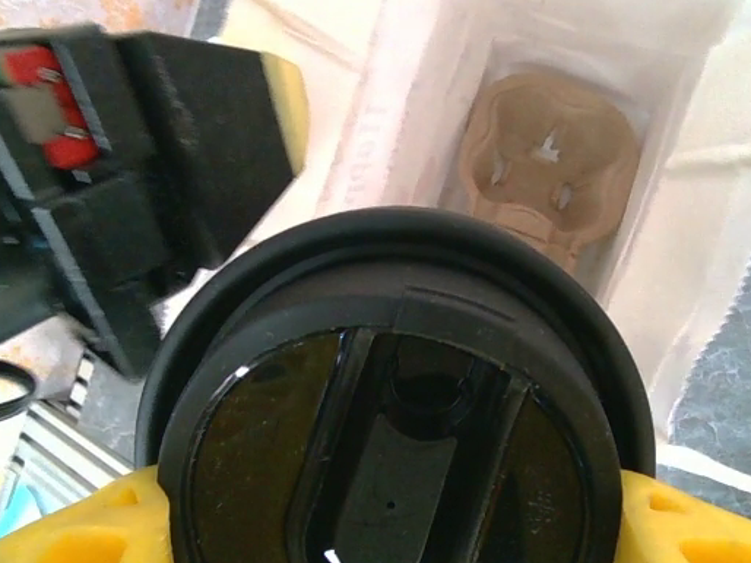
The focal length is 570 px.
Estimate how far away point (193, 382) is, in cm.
7.8
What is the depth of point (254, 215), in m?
0.16
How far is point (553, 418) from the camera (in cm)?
7.8
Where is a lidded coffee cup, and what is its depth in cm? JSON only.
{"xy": [387, 430], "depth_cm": 8.1}
